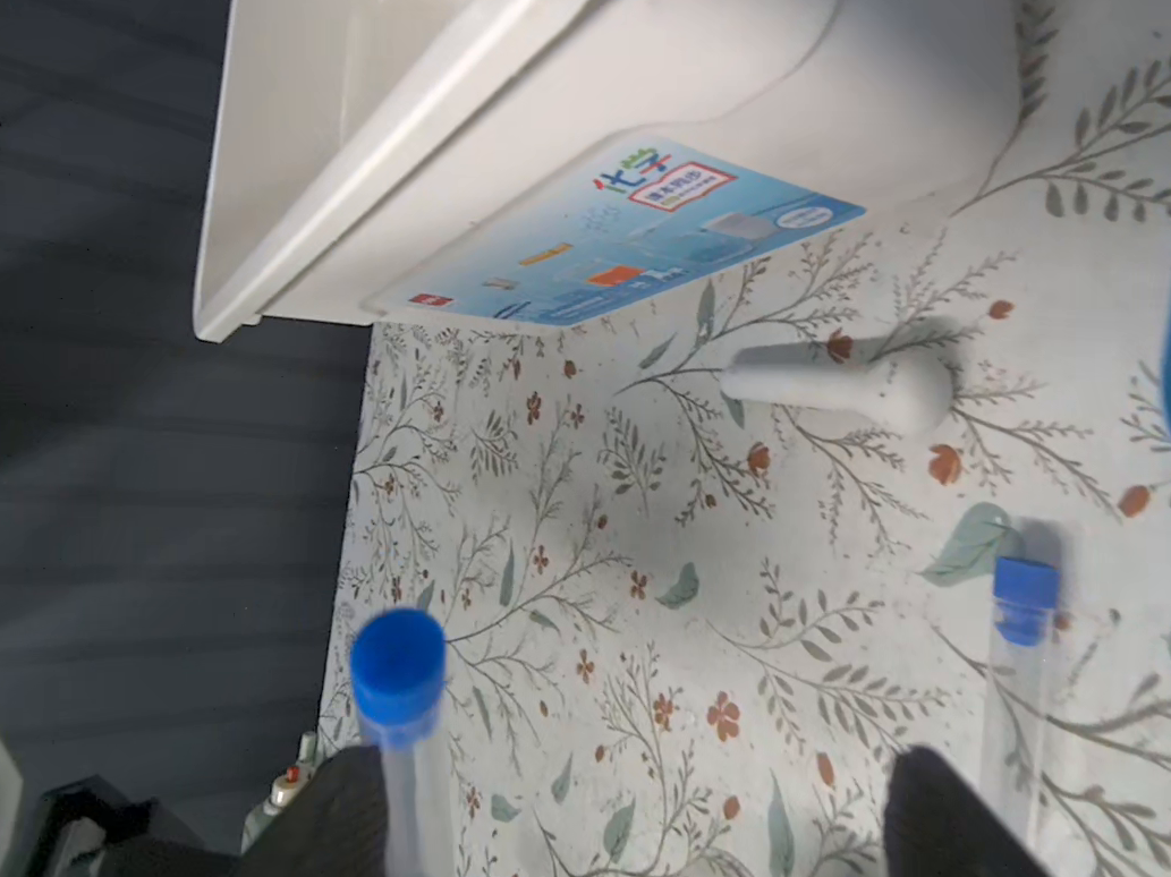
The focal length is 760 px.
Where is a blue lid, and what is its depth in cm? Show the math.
Pixel: (400, 653)
Endpoints: (350, 666), (444, 666)
Size in pixels = 444 − 350 = 94 px
Actual size ≈ 1.5 cm
Depth = focal length × actual size / size in pixels = 760 × 1.5 / 94 = 12.1 cm
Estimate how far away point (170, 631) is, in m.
0.616
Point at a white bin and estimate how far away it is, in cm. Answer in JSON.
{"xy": [620, 1], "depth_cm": 14.1}
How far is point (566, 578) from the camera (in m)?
0.388
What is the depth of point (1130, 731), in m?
0.190
